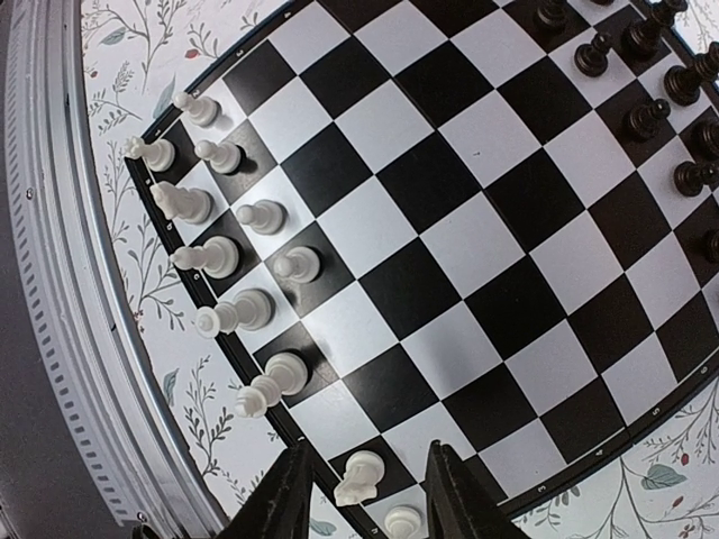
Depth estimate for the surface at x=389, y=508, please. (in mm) Roughly 162 mm.
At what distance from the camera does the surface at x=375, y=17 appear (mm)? About 154 mm from the camera.
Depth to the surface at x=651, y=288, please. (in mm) 131 mm, roughly.
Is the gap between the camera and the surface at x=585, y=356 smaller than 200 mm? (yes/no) yes
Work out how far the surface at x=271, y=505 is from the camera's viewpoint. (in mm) That's 66 mm.
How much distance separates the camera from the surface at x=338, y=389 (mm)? It's about 164 mm away.
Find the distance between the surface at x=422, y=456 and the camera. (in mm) Roughly 157 mm from the viewpoint.
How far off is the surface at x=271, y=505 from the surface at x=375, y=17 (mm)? Close to 189 mm.
